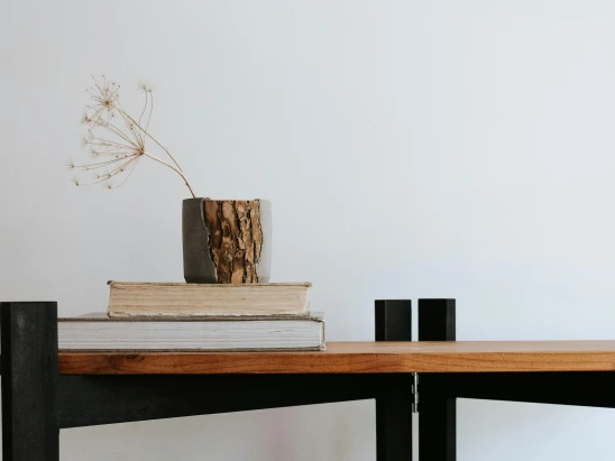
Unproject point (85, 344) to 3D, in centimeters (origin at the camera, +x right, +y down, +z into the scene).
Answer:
(-20, 11, 79)

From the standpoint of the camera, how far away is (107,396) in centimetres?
77

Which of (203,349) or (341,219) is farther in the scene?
(341,219)

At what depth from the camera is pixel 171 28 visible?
1.39m

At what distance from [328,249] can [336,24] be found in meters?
0.38

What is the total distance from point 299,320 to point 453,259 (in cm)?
69

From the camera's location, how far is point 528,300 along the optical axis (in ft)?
4.79

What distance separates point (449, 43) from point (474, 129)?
0.51 feet

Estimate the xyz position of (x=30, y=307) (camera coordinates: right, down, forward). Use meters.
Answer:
(-0.24, 0.07, 0.73)

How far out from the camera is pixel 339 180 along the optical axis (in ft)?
4.66

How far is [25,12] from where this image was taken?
4.42 ft

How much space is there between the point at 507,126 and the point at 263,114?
42 cm

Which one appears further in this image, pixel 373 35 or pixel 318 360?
pixel 373 35

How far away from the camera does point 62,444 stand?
4.40ft

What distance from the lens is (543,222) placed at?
1.47m

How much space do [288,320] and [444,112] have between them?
0.75 metres

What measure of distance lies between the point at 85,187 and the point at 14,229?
127 mm

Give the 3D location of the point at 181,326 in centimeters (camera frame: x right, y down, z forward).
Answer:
(-12, 9, 80)

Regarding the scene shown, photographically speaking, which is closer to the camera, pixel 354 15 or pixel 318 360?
pixel 318 360

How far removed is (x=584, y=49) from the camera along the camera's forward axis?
1497 millimetres

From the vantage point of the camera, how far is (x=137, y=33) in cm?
138
